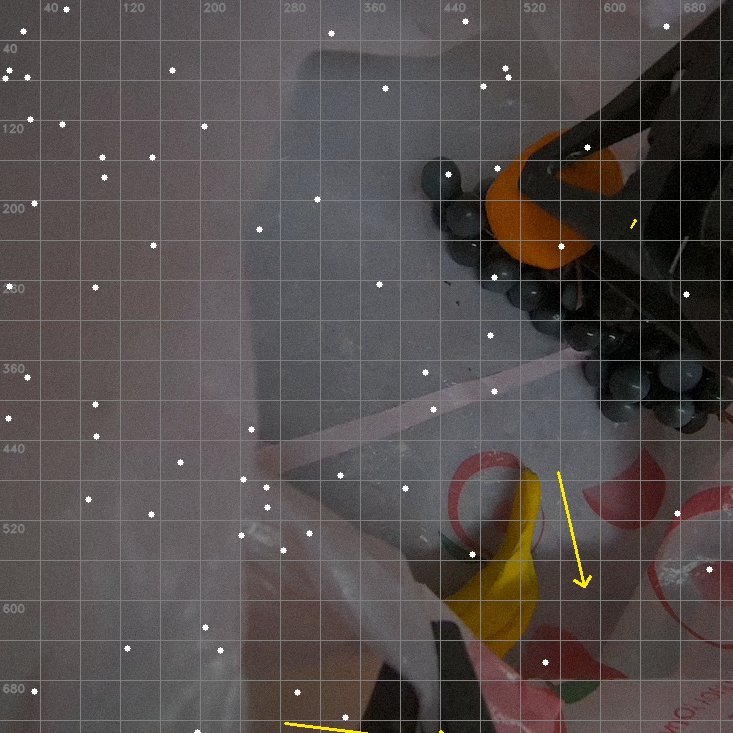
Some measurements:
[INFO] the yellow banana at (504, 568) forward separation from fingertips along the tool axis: 0.07 metres
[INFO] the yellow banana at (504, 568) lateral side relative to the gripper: right
